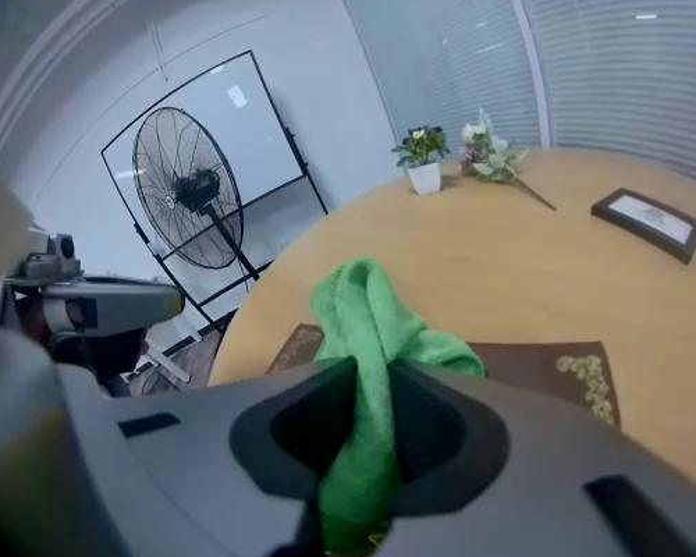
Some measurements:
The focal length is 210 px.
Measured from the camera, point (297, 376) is 8.6 cm away.
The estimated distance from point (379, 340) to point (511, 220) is 27.9 cm.
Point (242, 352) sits 27.0 cm from the camera.
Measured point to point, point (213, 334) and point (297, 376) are 229.6 cm apart.
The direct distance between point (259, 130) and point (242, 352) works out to 134.5 cm.
